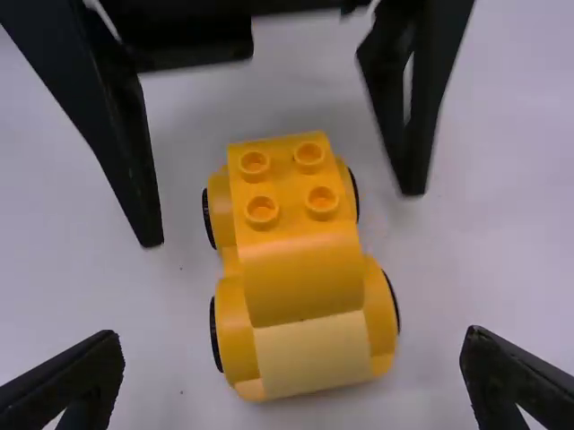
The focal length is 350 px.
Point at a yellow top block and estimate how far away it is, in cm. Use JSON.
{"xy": [300, 260], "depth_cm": 9.1}
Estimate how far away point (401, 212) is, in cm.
16.1
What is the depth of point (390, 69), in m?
0.15
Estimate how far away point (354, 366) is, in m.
0.10
